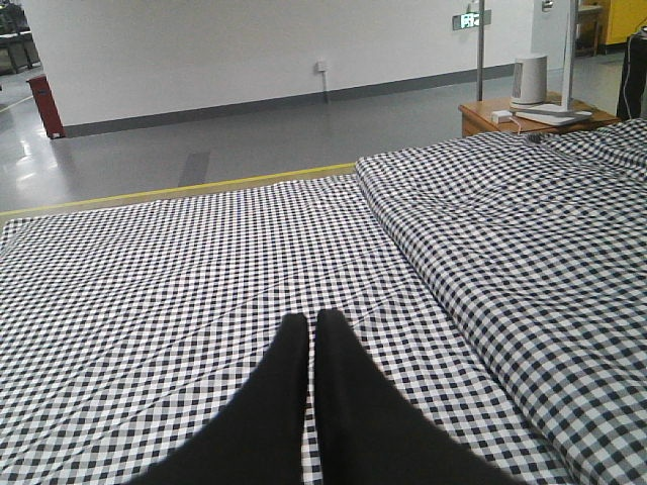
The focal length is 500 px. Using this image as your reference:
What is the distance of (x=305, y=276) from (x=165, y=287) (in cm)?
29.7

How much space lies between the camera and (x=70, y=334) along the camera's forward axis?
0.933m

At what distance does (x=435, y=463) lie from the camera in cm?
6.1

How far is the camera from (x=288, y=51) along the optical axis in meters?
4.537

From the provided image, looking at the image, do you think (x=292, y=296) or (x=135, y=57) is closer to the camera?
(x=292, y=296)

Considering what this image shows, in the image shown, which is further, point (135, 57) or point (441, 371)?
point (135, 57)

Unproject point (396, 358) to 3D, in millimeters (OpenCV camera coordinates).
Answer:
(128, 209, 770)

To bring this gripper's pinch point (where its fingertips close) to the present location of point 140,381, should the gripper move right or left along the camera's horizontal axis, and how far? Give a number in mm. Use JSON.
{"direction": "left", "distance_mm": 273}

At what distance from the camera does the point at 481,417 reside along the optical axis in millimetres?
652

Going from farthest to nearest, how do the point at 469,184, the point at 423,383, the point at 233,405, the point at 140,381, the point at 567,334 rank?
the point at 469,184 > the point at 140,381 > the point at 423,383 > the point at 567,334 > the point at 233,405

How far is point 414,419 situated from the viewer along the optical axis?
72 mm

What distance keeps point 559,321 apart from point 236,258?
2.215 feet

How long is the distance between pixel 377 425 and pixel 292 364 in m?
0.023

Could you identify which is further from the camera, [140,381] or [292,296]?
[292,296]

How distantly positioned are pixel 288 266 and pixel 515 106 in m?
1.303

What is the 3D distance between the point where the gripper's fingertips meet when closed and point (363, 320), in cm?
76.0

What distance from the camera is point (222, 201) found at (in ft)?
4.757

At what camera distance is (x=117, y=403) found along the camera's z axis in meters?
0.753

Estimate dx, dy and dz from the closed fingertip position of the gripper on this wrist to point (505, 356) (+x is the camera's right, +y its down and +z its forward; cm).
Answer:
(25.7, 14.9, 55.4)

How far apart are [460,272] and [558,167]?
0.473m

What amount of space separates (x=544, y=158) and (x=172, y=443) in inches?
39.87

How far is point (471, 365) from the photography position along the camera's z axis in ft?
2.418

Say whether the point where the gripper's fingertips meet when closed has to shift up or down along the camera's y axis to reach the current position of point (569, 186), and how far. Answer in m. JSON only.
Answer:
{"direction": "up", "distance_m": 0.104}

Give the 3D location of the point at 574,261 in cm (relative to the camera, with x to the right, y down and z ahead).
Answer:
(41.8, 6.3, 80.9)

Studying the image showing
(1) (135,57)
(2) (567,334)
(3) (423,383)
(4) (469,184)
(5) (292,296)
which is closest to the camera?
(2) (567,334)

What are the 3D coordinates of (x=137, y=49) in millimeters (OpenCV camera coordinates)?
(-1527, -1508, 4374)

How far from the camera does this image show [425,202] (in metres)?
1.138
